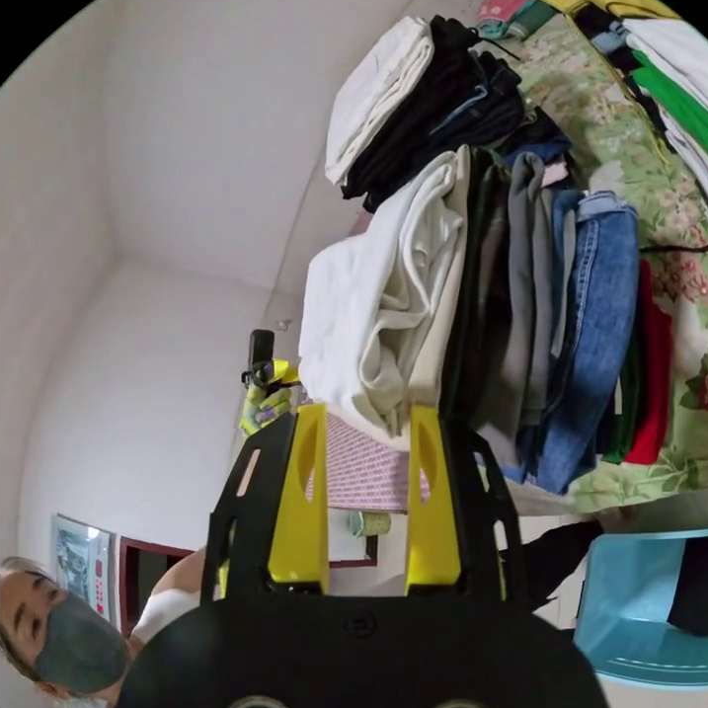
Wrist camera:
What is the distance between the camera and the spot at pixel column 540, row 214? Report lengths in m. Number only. 0.143
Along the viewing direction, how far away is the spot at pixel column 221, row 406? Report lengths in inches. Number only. 72.3
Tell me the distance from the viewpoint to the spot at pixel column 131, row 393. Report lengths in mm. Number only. 1616
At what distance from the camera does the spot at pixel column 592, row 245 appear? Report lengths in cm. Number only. 13.6
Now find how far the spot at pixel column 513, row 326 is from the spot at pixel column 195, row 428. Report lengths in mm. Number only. 2031
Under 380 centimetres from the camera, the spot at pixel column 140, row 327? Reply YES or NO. YES
